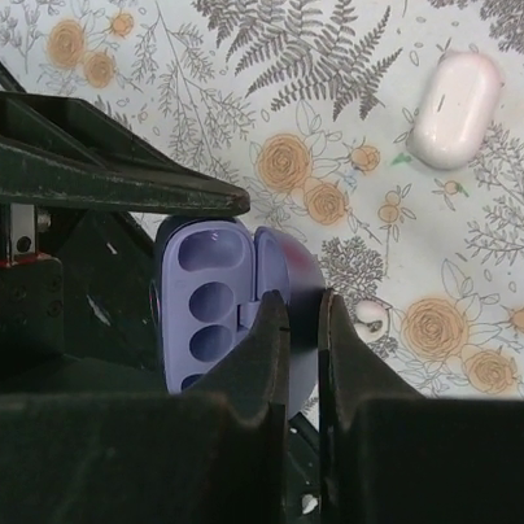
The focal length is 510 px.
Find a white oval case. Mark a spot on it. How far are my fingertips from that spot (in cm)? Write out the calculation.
Where the fingertips would meet: at (308, 304), depth ≈ 14.9 cm
White oval case: at (455, 108), depth ≈ 28.6 cm
Forward = object depth - fingertip depth = 28.6 - 14.9 = 13.7 cm
Right of the fingertips ≈ 8.2 cm
Down from the fingertips ≈ -9.3 cm
Straight-line distance = √(forward² + right² + down²) = √(13.7² + 8.2² + (-9.3)²) = 18.5 cm
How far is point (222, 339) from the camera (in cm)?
15.6
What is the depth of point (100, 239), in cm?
40.9
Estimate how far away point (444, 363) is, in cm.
31.8
